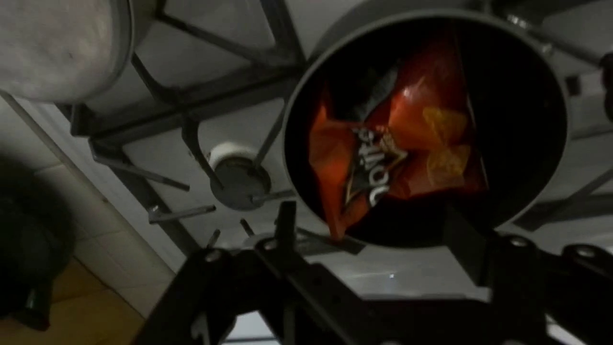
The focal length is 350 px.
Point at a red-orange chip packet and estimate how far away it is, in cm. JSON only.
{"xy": [403, 156], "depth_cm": 23.7}
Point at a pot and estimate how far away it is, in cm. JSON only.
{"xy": [516, 90], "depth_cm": 23.7}
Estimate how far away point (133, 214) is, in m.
0.46
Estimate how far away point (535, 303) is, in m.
0.09
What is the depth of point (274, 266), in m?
0.11
